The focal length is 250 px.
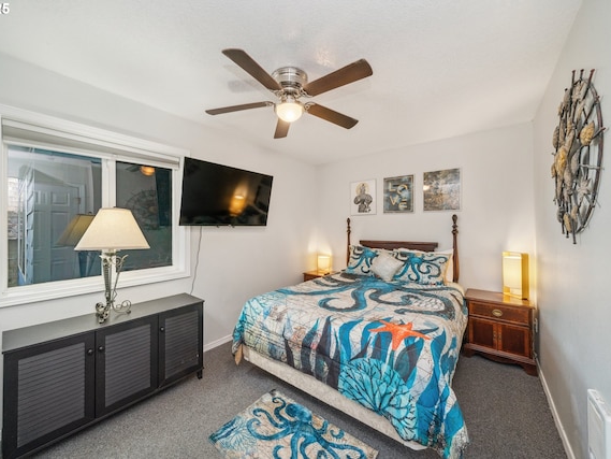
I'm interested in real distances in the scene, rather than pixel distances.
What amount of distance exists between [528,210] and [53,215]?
15.2 ft

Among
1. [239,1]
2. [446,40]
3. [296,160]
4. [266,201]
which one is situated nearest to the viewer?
[239,1]

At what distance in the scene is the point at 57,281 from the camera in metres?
2.06

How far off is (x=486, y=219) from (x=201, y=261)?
347cm

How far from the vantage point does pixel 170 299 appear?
241 centimetres

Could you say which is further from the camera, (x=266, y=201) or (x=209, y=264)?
(x=266, y=201)

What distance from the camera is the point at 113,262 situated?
214 cm

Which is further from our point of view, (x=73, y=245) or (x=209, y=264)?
(x=209, y=264)

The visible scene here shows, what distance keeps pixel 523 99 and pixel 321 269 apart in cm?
324

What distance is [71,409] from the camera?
1646 millimetres

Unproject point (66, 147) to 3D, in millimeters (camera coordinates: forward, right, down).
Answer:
(2000, -1918, -653)

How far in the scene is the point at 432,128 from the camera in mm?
2986

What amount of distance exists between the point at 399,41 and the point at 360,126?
1.32 metres

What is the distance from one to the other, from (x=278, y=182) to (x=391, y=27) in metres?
2.60

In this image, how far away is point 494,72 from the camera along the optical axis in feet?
6.27

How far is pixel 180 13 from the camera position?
4.55 ft

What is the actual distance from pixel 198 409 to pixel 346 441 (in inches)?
45.7

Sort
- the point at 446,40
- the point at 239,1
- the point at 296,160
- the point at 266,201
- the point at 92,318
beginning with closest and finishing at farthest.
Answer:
the point at 239,1
the point at 446,40
the point at 92,318
the point at 266,201
the point at 296,160

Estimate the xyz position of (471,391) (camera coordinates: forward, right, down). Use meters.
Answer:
(2.17, 1.43, 1.39)

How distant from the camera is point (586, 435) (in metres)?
1.27

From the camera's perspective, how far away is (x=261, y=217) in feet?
11.4

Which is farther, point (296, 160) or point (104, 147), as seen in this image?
point (296, 160)

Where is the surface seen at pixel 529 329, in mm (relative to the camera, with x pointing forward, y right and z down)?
(2446, 2164, 964)
